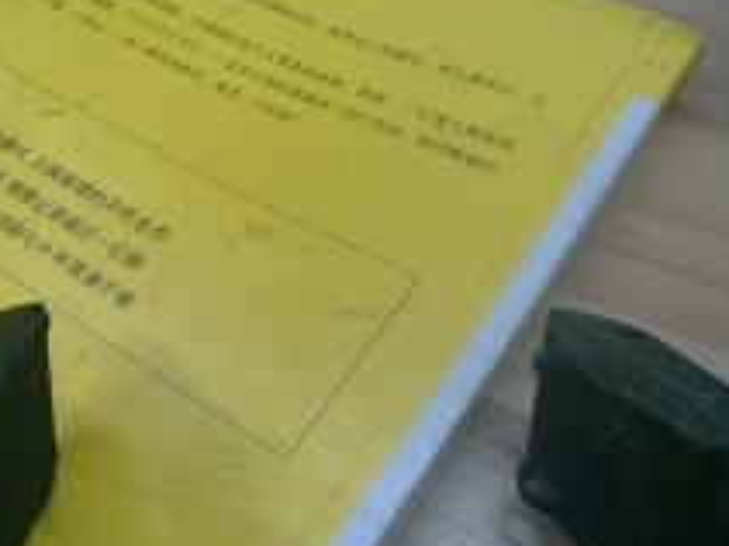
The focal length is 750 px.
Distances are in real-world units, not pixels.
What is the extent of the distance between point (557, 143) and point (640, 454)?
0.063m

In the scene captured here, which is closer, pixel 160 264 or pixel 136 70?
pixel 160 264

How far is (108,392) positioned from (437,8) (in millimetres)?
94

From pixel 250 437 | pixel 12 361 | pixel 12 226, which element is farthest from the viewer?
pixel 12 226

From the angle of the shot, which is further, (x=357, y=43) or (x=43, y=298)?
(x=357, y=43)

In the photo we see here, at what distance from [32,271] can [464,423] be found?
0.227ft

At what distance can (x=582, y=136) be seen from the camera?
12.9 centimetres

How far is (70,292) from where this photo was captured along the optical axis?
109mm

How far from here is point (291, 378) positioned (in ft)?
0.342

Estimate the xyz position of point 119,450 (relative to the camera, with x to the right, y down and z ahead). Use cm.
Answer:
(-3.2, 2.4, 9.5)

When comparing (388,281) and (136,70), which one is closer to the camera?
(388,281)

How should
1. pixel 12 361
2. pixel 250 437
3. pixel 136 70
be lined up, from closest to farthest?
pixel 12 361, pixel 250 437, pixel 136 70

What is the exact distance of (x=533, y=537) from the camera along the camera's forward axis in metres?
0.105

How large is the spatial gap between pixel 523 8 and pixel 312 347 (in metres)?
0.079

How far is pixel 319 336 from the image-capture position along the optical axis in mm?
108

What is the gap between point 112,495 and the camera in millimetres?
87

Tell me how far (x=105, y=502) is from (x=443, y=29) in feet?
0.338

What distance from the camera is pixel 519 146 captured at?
0.128m

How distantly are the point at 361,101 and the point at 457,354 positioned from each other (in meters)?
0.051

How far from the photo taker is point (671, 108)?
153 mm

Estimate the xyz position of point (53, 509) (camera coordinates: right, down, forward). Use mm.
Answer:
(-36, 28, 82)

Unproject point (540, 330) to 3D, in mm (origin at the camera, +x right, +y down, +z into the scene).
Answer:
(27, 9, 124)

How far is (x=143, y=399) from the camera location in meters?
0.102
